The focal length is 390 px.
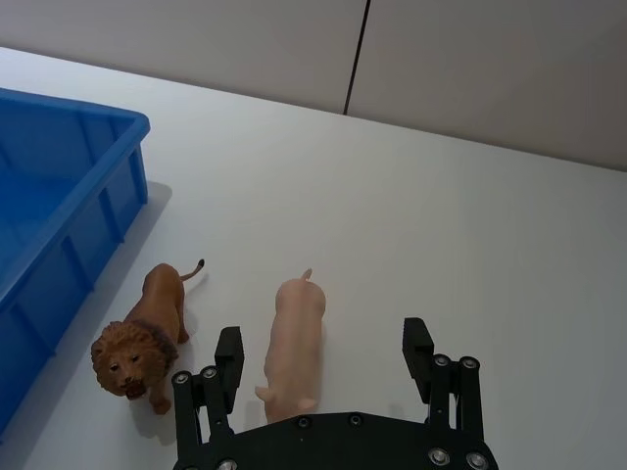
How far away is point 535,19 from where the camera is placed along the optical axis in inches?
15.79

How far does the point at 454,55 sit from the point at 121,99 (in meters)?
0.384

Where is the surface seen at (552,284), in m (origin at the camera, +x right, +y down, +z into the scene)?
(0.203, 0.041, 0.323)

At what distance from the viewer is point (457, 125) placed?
0.493 metres

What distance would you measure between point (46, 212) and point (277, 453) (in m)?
0.282

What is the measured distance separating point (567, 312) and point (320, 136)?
299mm

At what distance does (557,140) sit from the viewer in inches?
19.06

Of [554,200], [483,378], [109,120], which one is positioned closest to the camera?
[483,378]

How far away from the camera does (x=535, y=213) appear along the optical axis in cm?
39.9

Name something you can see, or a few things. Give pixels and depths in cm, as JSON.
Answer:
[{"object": "pig", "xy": [294, 338], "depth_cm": 19.5}, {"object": "lion", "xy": [143, 332], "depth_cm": 16.6}]

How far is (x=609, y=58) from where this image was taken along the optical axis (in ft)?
1.358

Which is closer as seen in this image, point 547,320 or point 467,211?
point 547,320

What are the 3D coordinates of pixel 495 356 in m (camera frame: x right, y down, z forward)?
(0.125, 0.083, 0.261)

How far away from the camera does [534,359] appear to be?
263mm

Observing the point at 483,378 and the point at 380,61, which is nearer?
the point at 483,378

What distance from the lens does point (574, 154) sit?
492 millimetres

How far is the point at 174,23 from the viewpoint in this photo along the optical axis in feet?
1.489

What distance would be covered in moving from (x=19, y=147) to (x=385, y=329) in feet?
1.038
